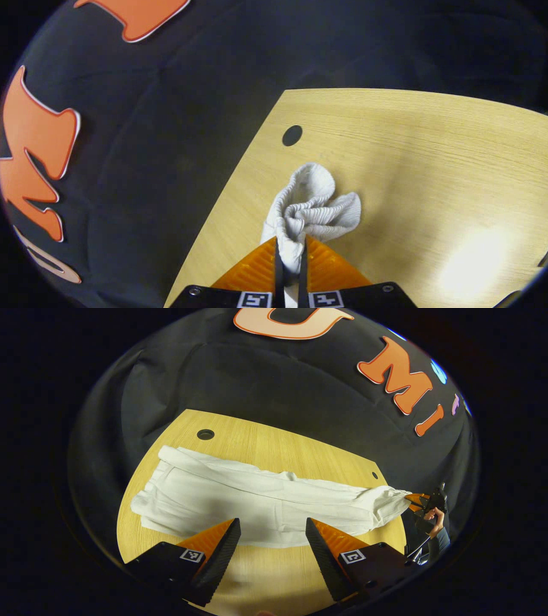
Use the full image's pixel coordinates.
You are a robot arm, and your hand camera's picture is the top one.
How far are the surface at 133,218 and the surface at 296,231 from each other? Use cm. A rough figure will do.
50cm
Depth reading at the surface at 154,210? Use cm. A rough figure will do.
44cm
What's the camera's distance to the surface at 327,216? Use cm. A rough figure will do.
16cm
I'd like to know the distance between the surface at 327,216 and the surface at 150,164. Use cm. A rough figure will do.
42cm
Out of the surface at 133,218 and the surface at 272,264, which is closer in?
The surface at 272,264
